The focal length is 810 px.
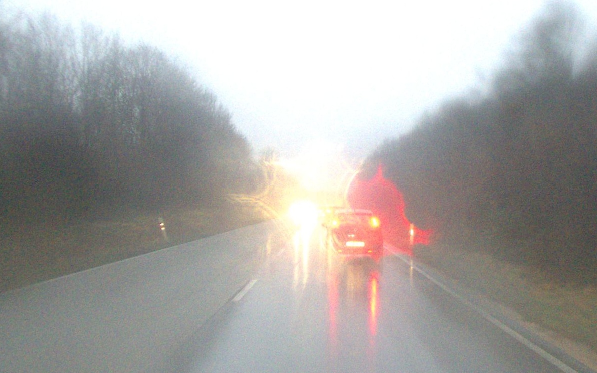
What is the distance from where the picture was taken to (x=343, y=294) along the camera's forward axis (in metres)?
22.3

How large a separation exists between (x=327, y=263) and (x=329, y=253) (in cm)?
32

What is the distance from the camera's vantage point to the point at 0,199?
25210 mm

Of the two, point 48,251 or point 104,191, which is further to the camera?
point 104,191

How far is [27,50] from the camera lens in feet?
124

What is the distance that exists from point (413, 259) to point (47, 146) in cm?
1416

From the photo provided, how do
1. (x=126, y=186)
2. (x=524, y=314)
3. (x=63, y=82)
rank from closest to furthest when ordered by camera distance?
(x=524, y=314), (x=63, y=82), (x=126, y=186)

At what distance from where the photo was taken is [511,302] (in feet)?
42.8

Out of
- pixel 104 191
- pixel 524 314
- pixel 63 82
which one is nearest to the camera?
pixel 524 314

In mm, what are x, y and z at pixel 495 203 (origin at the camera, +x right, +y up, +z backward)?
(8471, -682, -34228)

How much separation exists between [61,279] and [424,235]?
17376 mm

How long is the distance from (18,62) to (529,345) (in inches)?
1265

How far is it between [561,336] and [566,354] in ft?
4.08

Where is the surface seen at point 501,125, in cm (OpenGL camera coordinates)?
(1163, 332, -4587)

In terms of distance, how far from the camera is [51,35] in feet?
135

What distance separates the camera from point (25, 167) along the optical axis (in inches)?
1078

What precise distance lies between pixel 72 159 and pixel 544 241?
1820 centimetres

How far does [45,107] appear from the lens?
31.4 m

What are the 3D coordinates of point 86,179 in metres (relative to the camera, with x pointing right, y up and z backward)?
(-8.96, 0.29, -35.11)

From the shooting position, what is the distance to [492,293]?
1473 centimetres

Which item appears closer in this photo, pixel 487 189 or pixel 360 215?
pixel 360 215

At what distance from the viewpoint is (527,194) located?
2891 cm

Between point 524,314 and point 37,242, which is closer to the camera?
point 524,314
